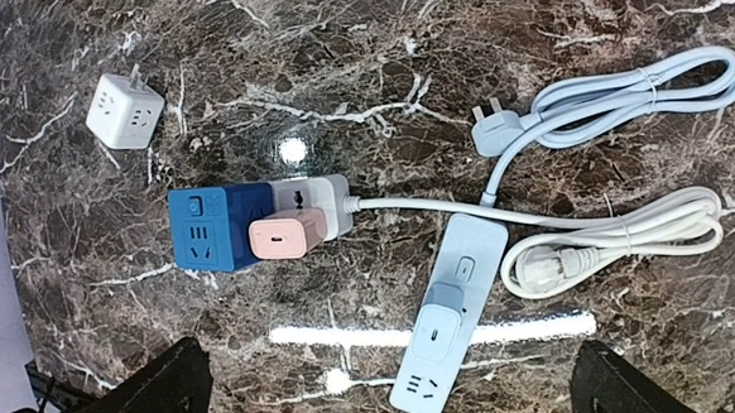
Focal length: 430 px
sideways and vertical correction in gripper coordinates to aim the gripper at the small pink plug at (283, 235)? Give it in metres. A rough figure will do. Left 0.07 metres; down 0.09 metres.
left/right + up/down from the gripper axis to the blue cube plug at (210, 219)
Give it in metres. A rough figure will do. Left 0.13 metres; down 0.07 metres.
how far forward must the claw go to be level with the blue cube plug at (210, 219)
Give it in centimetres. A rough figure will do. Approx. 17 centimetres.
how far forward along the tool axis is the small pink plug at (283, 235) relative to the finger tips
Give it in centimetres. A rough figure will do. Approx. 17 centimetres.
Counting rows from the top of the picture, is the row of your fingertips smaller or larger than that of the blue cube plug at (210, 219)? Larger.
